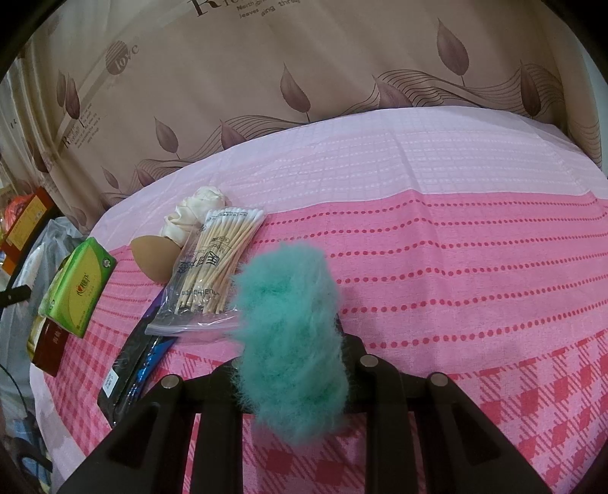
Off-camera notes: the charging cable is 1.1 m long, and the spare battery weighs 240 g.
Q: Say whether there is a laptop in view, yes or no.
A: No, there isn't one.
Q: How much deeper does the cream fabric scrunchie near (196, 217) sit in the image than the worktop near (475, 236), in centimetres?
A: 8.8 centimetres
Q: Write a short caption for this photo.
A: A gripper reaches over a pink patterned cloth with a few small household items on it, in front of a leaf-print curtain.
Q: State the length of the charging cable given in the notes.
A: 1.1 m
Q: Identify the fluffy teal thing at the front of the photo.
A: It looks like a fluffy pom-pom or a tuft of soft plush material.
